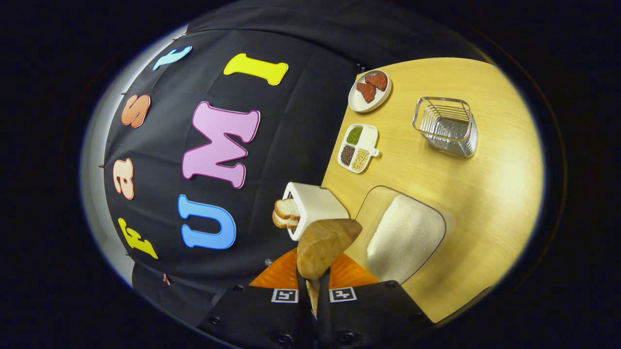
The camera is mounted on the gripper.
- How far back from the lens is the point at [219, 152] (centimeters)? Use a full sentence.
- The estimated depth of the point at [219, 152] from the camera is 54.9 centimeters.
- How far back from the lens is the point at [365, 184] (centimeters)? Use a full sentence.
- The estimated depth of the point at [365, 184] from the camera is 43.3 centimeters.
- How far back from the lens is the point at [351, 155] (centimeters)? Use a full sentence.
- The estimated depth of the point at [351, 155] from the camera is 49.7 centimeters.
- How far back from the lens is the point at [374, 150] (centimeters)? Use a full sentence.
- The estimated depth of the point at [374, 150] from the camera is 40.9 centimeters.
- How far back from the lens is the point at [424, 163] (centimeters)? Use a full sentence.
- The estimated depth of the point at [424, 163] from the camera is 27.4 centimeters.
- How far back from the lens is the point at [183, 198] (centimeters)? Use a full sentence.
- The estimated depth of the point at [183, 198] from the camera is 50.9 centimeters.
